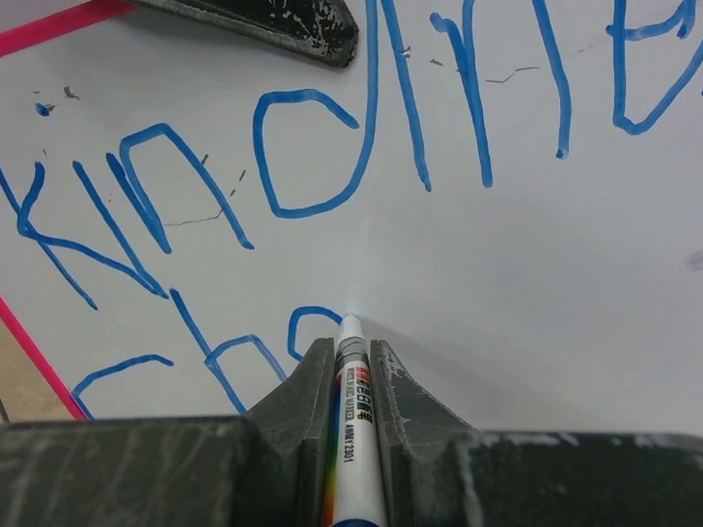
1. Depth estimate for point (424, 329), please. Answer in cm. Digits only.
18.3
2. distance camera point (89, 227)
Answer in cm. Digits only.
17.3
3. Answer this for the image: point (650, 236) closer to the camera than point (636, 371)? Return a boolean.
true
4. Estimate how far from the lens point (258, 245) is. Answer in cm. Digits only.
17.2
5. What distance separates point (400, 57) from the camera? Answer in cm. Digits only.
14.1
